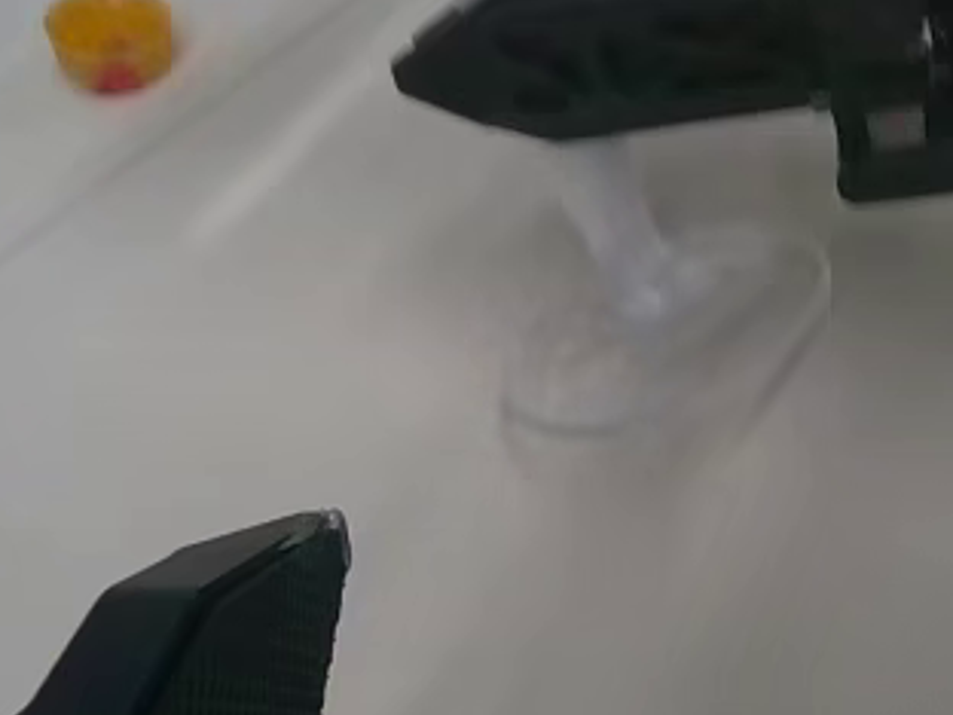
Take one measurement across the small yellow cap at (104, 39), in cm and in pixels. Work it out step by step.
Real size ~ 2.9 cm
Edges: (50, 39), (175, 39)
Size in pixels = 175 - 50 = 125 px
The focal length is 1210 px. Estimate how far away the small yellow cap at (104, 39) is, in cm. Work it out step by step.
Distance = focal length * real size / size in pixels = 1210 * 2.9 / 125 = 28.1 cm
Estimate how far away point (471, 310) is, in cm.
25.3
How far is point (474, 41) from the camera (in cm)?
17.7
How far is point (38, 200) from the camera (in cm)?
27.8
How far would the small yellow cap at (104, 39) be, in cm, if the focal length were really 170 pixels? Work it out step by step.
Distance = focal length * real size / size in pixels = 170 * 2.9 / 125 = 3.9 cm
